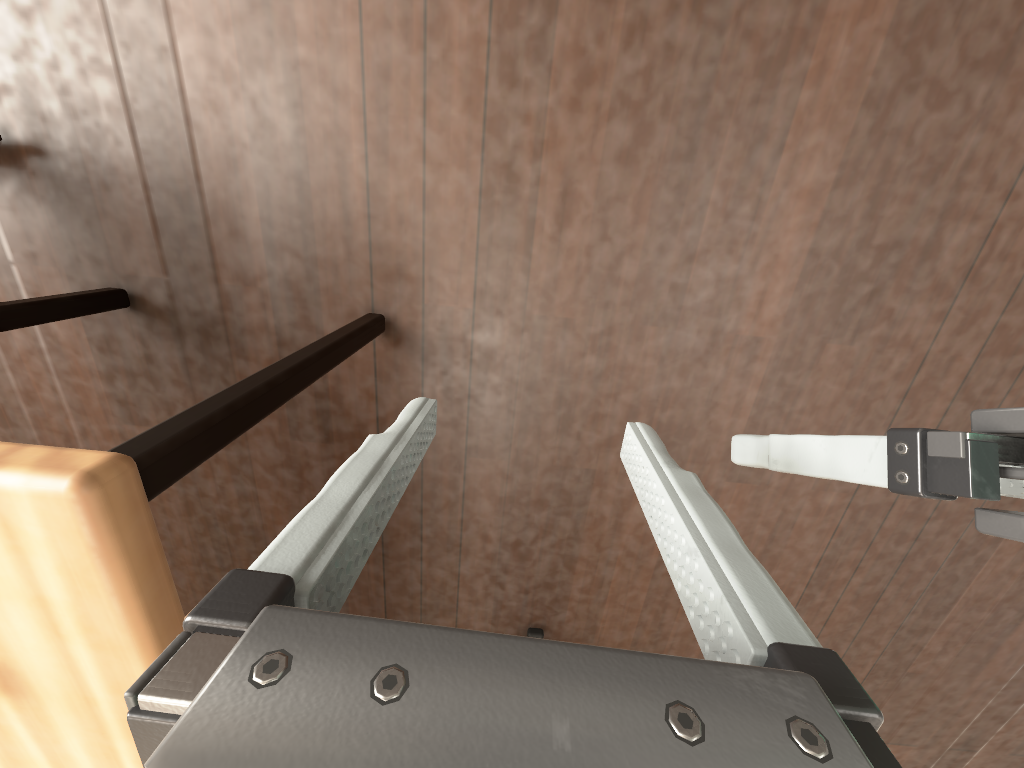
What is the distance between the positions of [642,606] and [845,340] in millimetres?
1043

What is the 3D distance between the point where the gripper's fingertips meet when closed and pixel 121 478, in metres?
0.347

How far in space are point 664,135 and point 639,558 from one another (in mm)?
1200

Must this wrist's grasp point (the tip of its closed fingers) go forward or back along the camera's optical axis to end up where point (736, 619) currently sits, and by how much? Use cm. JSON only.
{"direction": "back", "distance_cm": 9.2}

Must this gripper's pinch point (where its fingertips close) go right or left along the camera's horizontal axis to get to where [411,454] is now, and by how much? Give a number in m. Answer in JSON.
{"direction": "left", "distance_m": 0.042}

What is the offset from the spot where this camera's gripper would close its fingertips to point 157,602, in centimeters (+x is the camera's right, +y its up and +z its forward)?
(-32.7, -17.8, 17.9)

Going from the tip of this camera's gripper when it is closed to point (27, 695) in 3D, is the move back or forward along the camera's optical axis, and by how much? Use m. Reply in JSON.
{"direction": "forward", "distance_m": 0.199}

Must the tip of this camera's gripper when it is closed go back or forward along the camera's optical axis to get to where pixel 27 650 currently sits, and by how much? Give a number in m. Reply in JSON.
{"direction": "forward", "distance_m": 0.174}

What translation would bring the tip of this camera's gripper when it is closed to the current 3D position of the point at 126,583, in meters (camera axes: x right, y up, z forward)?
(-0.326, -0.146, 0.150)

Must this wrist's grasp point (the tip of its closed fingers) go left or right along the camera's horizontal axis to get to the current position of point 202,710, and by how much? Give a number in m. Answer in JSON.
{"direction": "left", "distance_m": 0.043}

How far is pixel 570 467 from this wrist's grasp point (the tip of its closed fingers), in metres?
1.020

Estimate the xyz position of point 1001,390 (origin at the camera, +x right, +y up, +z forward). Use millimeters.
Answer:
(1299, -17, 1020)

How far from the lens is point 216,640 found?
0.059 metres

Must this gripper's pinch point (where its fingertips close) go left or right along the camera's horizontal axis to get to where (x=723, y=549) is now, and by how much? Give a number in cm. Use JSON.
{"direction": "right", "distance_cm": 4.3}

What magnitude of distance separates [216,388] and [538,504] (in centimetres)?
99.2

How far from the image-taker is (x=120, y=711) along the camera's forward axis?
371 mm

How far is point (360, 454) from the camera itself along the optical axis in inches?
4.58

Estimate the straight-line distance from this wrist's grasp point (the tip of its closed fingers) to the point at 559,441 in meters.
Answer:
0.968

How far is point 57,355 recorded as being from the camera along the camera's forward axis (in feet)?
3.473

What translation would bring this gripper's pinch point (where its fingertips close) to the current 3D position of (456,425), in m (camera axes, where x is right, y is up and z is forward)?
(-0.167, -0.100, 0.937)
